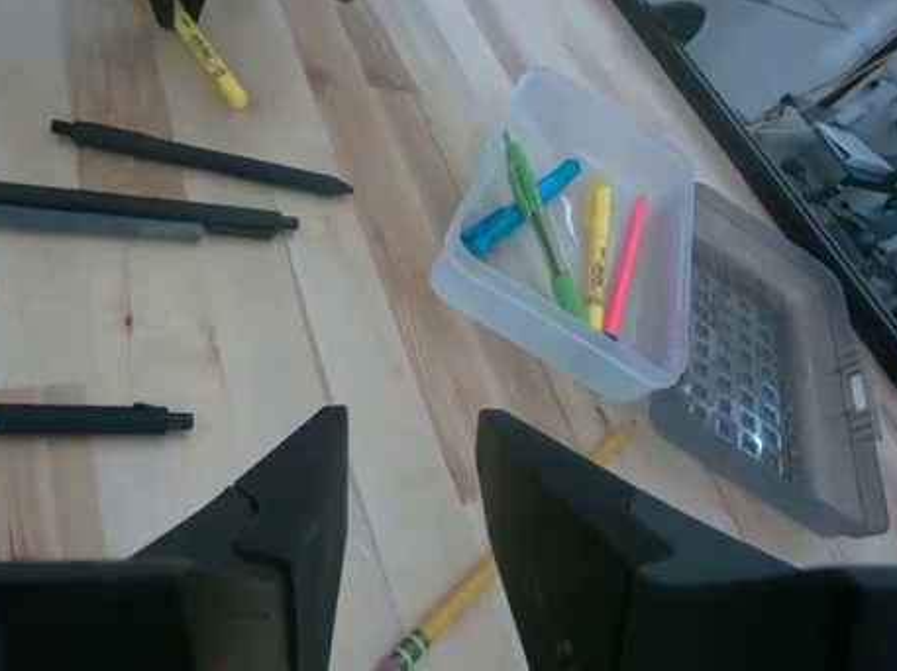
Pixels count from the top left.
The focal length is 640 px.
If a tool sweeps the pink marker @ [642, 201] rightward in the camera image, does the pink marker @ [642, 201] get closer to the blue pen @ [495, 228]? No.
In the camera's view, which way would the yellow highlighter @ [599, 203] need to slide to line up with the yellow pencil @ [438, 630]: right or left? Left.
In the camera's image, would moving the pink marker @ [642, 201] straight to the right head it toward the yellow pencil @ [438, 630]? No.
If this photo were rotated a quarter turn anticlockwise, which part would the yellow highlighter @ [599, 203] end up in, bottom or top? Top.
